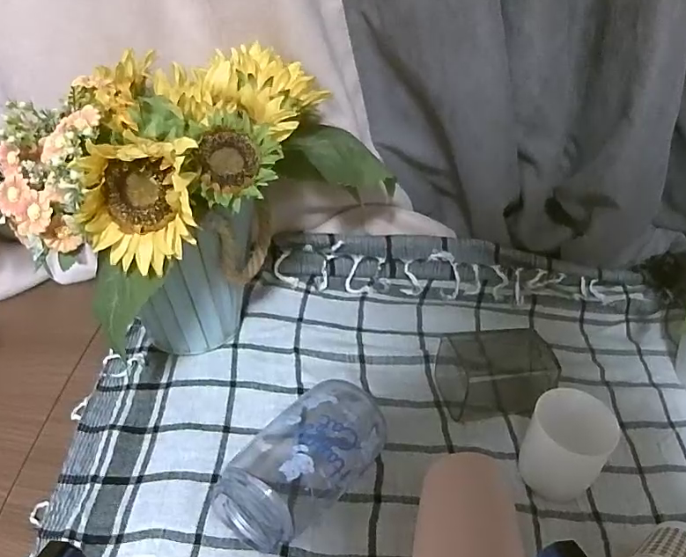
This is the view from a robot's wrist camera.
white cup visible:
Yes
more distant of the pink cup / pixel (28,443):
pixel (28,443)
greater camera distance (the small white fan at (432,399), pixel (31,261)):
No small white fan in this image
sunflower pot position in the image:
(190,305)
